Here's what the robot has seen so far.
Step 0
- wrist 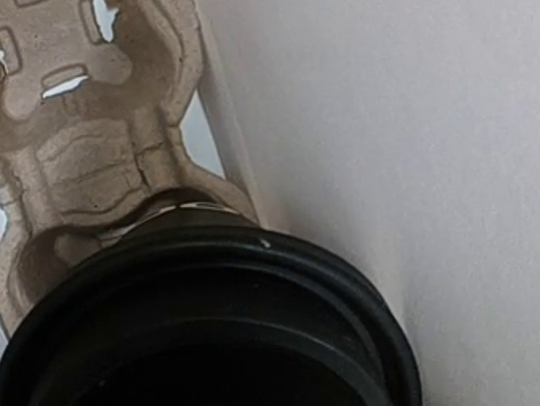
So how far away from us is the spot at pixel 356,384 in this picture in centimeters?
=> Its depth is about 8 centimetres.
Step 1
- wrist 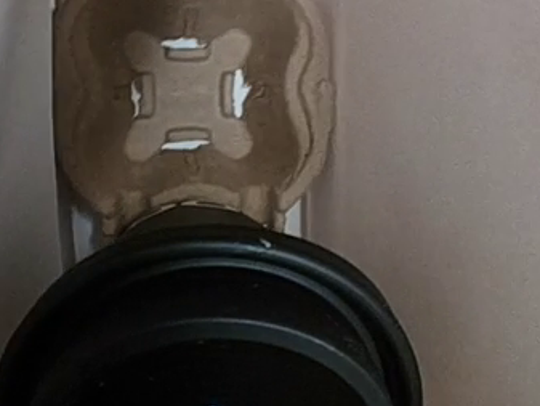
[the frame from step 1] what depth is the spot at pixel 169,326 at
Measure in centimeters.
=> 8 centimetres, roughly.
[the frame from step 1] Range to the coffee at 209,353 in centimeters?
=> About 8 centimetres.
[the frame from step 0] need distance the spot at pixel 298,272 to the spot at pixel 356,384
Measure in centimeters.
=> 2 centimetres
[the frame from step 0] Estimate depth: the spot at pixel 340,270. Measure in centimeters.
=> Maybe 9 centimetres.
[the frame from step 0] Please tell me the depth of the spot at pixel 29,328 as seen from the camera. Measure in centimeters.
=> About 9 centimetres.
